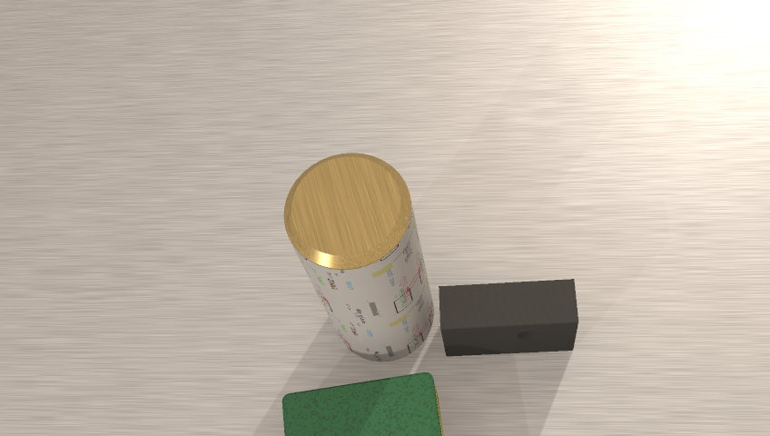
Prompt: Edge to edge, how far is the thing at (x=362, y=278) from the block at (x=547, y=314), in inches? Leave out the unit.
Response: 0.2

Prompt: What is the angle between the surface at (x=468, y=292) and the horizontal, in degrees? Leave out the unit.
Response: 0

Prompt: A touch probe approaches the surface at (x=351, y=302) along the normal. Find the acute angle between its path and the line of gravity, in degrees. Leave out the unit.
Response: 90

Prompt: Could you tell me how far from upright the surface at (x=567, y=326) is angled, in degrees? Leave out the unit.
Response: 2

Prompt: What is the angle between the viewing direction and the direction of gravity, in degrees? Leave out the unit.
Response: 26

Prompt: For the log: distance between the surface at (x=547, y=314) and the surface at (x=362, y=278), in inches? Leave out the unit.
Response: 4.2

